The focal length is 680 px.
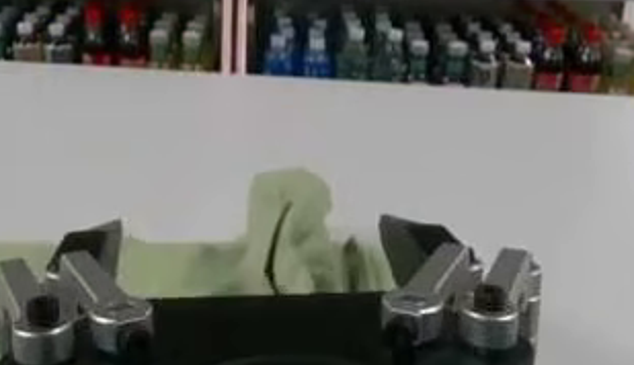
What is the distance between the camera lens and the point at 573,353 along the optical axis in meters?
0.328

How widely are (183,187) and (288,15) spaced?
4.056ft

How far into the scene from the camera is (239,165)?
1.485 feet

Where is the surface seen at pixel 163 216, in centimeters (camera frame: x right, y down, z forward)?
(-9.0, 1.9, 39.0)

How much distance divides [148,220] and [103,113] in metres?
0.149

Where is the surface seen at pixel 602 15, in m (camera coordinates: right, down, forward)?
(0.705, -0.418, 1.709)

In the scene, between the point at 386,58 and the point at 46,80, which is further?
the point at 386,58

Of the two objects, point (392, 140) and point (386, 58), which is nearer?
point (392, 140)

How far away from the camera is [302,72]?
1.452 metres

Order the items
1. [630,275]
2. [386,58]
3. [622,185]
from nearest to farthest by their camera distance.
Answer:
[630,275], [622,185], [386,58]

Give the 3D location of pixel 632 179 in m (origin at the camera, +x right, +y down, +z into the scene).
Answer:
(0.219, -0.003, 0.489)

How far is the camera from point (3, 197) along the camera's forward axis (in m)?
0.389

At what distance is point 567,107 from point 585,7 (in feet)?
4.012

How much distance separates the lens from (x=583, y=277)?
1.249ft

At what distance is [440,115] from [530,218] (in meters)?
0.149

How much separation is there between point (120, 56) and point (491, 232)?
45.87 inches

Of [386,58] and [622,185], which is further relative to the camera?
[386,58]

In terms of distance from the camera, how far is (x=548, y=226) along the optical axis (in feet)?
1.392

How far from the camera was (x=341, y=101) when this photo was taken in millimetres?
561

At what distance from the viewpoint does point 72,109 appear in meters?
0.500

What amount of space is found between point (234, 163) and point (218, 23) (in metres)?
0.939

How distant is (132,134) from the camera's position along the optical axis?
1.560 feet

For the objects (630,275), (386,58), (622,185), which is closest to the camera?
(630,275)
